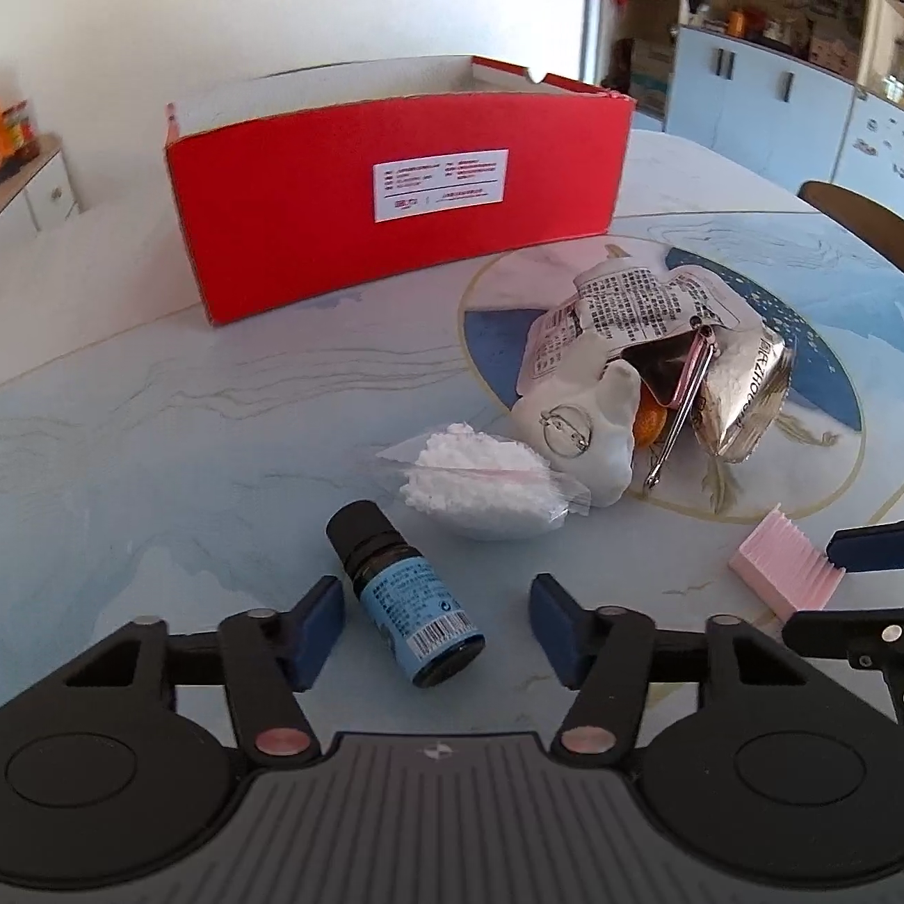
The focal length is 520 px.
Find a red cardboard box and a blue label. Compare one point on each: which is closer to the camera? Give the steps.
Red cardboard box: pixel (320, 180), depth: about 23.0 cm
Blue label: pixel (421, 619), depth: about 13.9 cm
Comparison: 13.9 < 23.0
Answer: blue label
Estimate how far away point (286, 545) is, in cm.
18.3
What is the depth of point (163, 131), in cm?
84.5
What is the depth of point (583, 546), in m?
0.182
